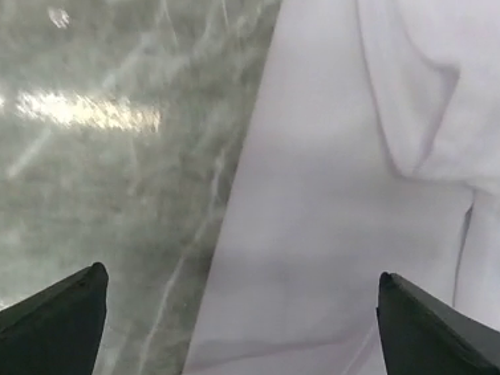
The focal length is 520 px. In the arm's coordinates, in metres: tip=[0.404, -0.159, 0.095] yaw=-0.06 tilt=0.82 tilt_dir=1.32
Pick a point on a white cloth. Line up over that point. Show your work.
White cloth: at (468, 130)
Spot straight below the gripper: (213, 246)
Gap right in the picture ≈ 0.118 m
Gap up in the picture ≈ 0.053 m
Picture right, in the arm's axes = (cos(yaw), sin(yaw)) = (cos(-0.06), sin(-0.06)) = (0.998, -0.060)
Picture up, in the arm's axes = (-sin(yaw), cos(yaw)) = (0.060, 0.998)
Move = gap right · picture right + gap up · picture up = 0.118 · (0.998, -0.060) + 0.053 · (0.060, 0.998) = (0.121, 0.046) m
Target = tip + move = (0.404, -0.159) + (0.121, 0.046) = (0.525, -0.113) m
Length of the move = √(0.121² + 0.046²) = 0.129 m
Lined up already (within 0.02 m)? 0.129 ≥ 0.02, so no
